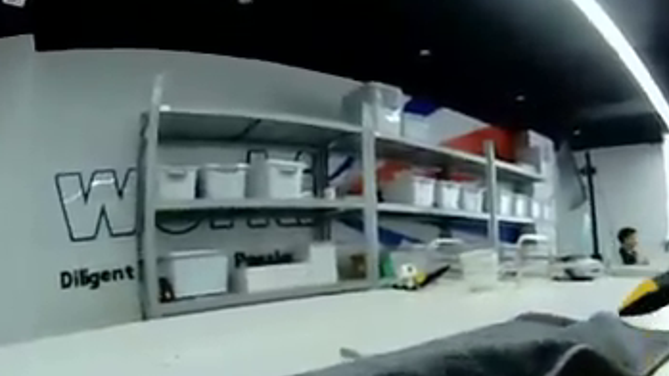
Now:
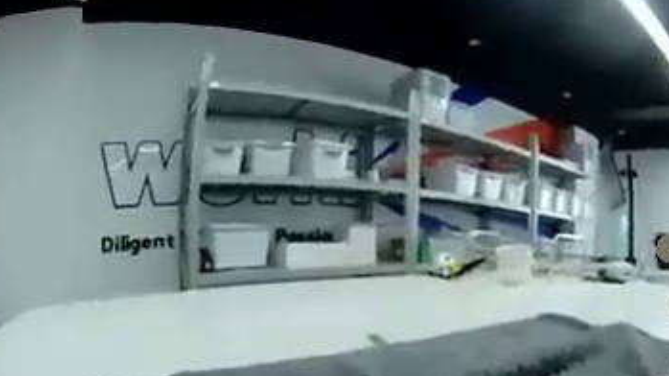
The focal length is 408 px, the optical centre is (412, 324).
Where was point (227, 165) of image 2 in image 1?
[182, 191]
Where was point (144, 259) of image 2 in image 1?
[104, 293]
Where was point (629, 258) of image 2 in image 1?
[595, 255]
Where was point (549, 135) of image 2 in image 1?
[503, 140]
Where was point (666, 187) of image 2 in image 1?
[625, 182]
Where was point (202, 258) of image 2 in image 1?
[161, 287]
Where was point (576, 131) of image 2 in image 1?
[530, 135]
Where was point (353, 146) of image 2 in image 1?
[308, 164]
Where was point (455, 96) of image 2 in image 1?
[407, 108]
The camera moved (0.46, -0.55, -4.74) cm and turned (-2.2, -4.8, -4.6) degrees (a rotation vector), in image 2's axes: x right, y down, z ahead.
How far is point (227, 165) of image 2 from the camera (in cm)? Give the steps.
Match in image 1: (182, 191)
Lens distortion: too large to triangulate
Depth by eye ≈ 211.2 cm
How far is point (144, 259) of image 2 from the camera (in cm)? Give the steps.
Match in image 1: (104, 293)
Lens distortion: too large to triangulate
Depth by eye ≈ 225.7 cm
